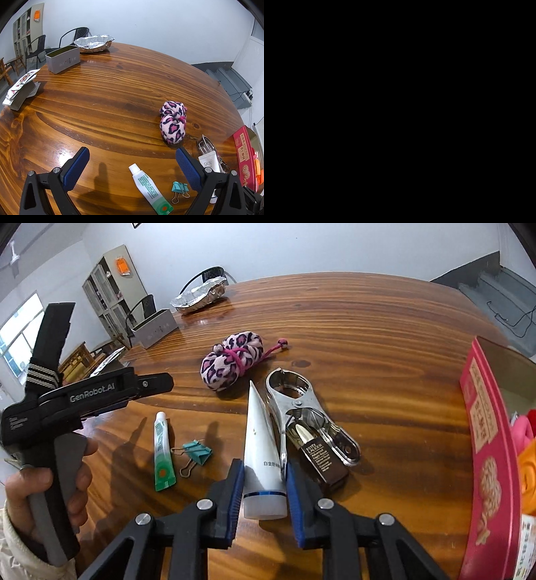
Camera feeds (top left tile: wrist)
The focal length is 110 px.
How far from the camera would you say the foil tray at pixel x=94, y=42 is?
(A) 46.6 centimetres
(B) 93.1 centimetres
(A)
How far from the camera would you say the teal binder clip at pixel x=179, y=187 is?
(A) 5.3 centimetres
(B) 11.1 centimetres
(B)
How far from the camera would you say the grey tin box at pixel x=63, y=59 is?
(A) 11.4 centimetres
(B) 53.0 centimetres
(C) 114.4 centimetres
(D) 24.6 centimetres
(D)
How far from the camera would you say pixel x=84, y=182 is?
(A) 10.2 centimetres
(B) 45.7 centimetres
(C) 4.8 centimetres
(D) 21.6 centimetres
(A)
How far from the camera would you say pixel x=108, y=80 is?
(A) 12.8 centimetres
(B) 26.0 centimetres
(B)
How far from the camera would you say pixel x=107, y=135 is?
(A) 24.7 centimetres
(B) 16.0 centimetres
(B)
